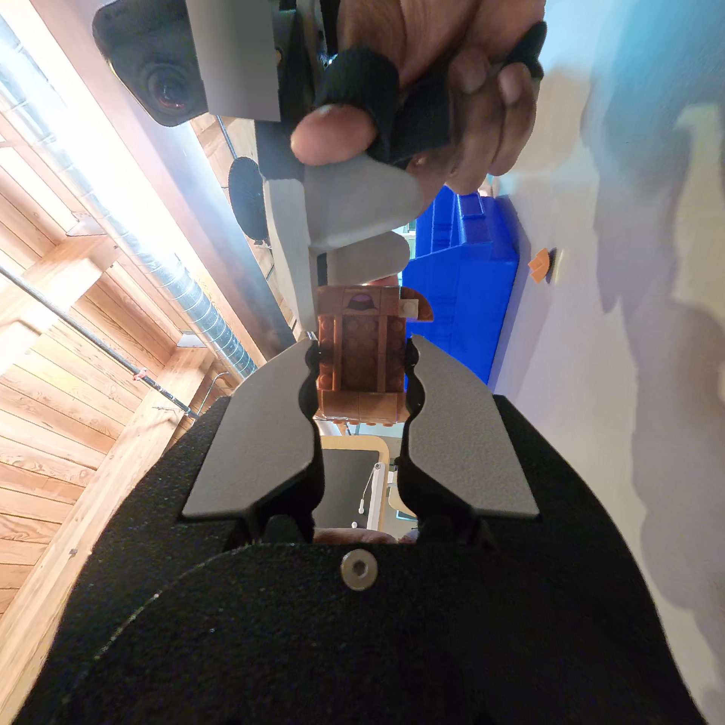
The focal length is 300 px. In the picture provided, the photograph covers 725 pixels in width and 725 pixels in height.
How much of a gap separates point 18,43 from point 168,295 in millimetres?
1251

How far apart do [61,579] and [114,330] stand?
1778 millimetres

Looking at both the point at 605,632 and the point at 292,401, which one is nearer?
the point at 605,632

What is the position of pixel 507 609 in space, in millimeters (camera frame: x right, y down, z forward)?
(22, 37, 45)

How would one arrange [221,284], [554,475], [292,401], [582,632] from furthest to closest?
[221,284] → [292,401] → [554,475] → [582,632]

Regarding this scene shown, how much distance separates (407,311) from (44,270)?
276.5 cm

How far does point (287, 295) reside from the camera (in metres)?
0.126

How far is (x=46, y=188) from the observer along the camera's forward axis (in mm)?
2041

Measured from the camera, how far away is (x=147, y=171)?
6.903ft

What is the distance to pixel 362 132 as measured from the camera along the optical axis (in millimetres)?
105

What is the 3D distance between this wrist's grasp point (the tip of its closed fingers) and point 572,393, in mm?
115

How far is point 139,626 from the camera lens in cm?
4.4

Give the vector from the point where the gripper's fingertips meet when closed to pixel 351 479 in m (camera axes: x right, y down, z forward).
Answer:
(-0.022, 0.258, 0.502)

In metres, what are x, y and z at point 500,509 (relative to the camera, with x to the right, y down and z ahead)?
(0.028, 0.030, 0.063)

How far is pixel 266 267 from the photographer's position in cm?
446.0

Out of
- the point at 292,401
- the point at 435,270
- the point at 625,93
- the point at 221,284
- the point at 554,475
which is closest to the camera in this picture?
the point at 554,475

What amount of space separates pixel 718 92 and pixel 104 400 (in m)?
3.276

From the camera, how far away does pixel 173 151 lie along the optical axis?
1.979 m

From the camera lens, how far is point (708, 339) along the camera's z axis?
8.4 centimetres

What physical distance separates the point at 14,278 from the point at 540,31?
7.316 feet

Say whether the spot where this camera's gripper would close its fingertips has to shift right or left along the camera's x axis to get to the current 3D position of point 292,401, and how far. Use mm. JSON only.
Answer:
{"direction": "left", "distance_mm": 20}

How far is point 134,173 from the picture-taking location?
202.2 centimetres

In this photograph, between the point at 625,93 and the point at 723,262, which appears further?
the point at 625,93

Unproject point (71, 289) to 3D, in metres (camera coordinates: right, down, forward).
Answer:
(-1.808, -0.454, 1.891)

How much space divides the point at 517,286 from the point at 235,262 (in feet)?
9.149

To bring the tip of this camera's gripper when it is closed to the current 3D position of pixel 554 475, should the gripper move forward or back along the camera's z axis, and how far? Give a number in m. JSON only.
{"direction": "back", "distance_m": 0.075}
